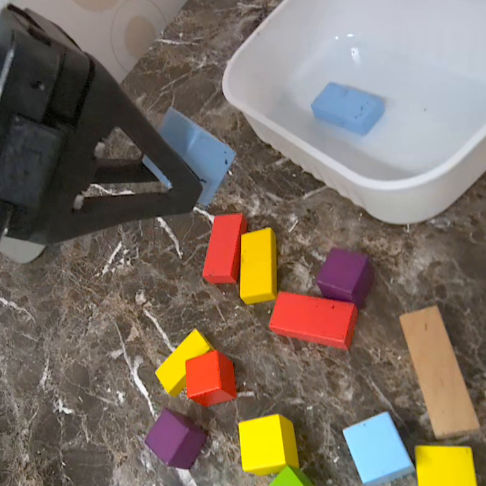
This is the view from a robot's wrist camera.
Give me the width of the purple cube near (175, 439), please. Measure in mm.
40mm
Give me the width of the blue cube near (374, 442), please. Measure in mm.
30mm
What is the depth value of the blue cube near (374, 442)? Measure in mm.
252mm
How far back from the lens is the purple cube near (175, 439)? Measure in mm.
313mm
